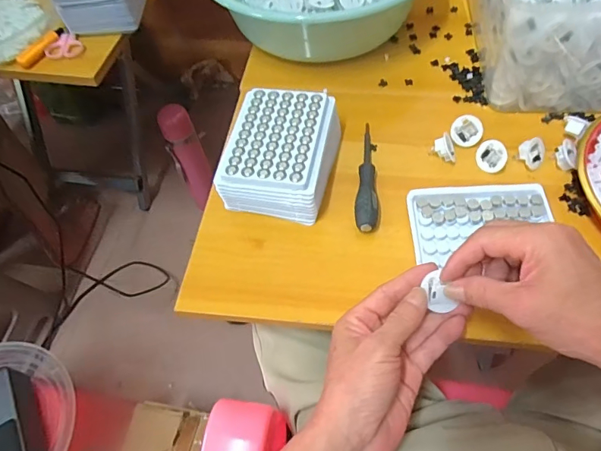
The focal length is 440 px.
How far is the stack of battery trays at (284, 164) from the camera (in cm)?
45.2
